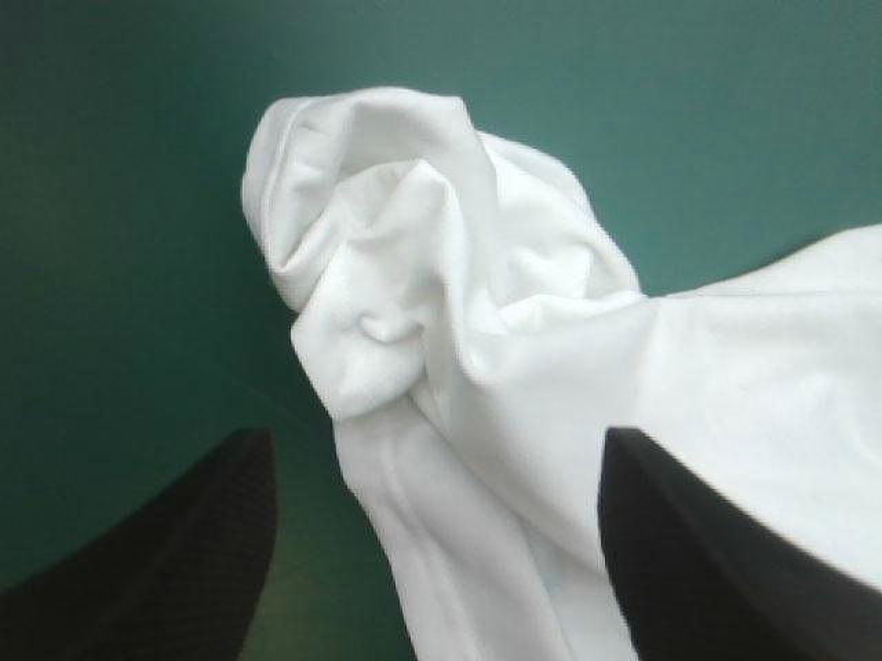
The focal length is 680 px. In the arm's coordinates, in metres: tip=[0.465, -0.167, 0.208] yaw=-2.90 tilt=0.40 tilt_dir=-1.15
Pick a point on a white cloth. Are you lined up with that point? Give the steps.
White cloth: at (528, 365)
Where the gripper would land: (464, 404)
Offset right in the picture ≈ 0.020 m
Offset up in the picture ≈ 0.011 m
Picture right, in the arm's axes = (cos(yaw), sin(yaw)) = (cos(-2.90), sin(-2.90)) = (-0.971, -0.239)
Picture up, in the arm's axes = (-sin(yaw), cos(yaw)) = (0.239, -0.971)
Move = offset right * picture right + offset up * picture up = 0.020 * (-0.971, -0.239) + 0.011 * (0.239, -0.971) = (-0.017, -0.015) m
Target = tip + move = (0.465, -0.167) + (-0.017, -0.015) = (0.448, -0.182) m
Distance to move = sqrt((-0.017)^2 + (-0.015)^2) = 0.023 m
Lined up (within 0.02 m)? 0.023 >= 0.02, so no
